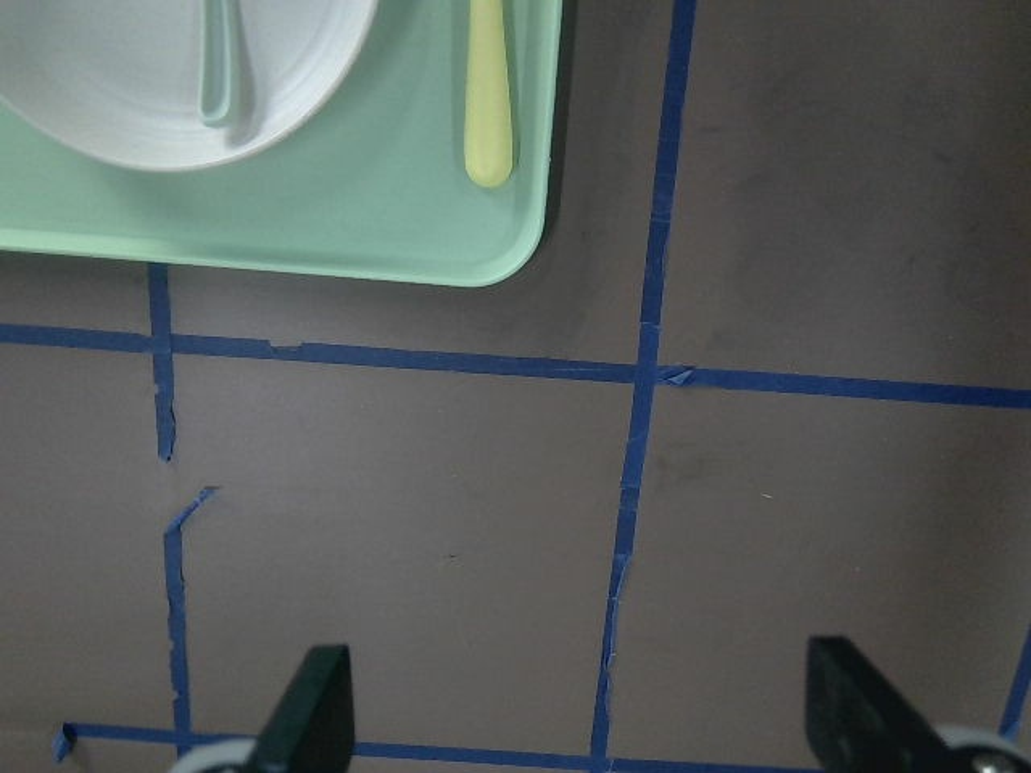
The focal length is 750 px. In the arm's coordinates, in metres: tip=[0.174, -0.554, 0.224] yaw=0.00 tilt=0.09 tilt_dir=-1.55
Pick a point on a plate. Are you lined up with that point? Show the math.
Plate: at (102, 73)
Going straight down, the gripper lands at: (543, 412)
Error right in the image ≈ -0.196 m
Error up in the image ≈ 0.168 m
Image right, in the arm's axes = (cos(yaw), sin(yaw)) = (cos(0.00), sin(0.00)) = (1.000, 0.000)
Image up, in the arm's axes = (-sin(yaw), cos(yaw)) = (0.000, 1.000)
Move = error right * image right + error up * image up = -0.196 * (1.000, 0.000) + 0.168 * (0.000, 1.000) = (-0.196, 0.168) m
Goal = tip + move = (0.174, -0.554) + (-0.196, 0.168) = (-0.022, -0.386) m
Distance to move = sqrt((-0.196)^2 + 0.168^2) = 0.258 m
Lined up (within 0.02 m)? 0.258 >= 0.02, so no
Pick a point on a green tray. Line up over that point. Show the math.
Green tray: at (366, 194)
Going straight down, the gripper lands at: (543, 412)
Error right in the image ≈ -0.082 m
Error up in the image ≈ 0.112 m
Image right, in the arm's axes = (cos(yaw), sin(yaw)) = (cos(0.00), sin(0.00)) = (1.000, 0.000)
Image up, in the arm's axes = (-sin(yaw), cos(yaw)) = (0.000, 1.000)
Move = error right * image right + error up * image up = -0.082 * (1.000, 0.000) + 0.112 * (0.000, 1.000) = (-0.082, 0.112) m
Goal = tip + move = (0.174, -0.554) + (-0.082, 0.112) = (0.092, -0.442) m
Distance to move = sqrt((-0.082)^2 + 0.112^2) = 0.139 m
Already lined up (within 0.02 m)? 0.139 >= 0.02, so no
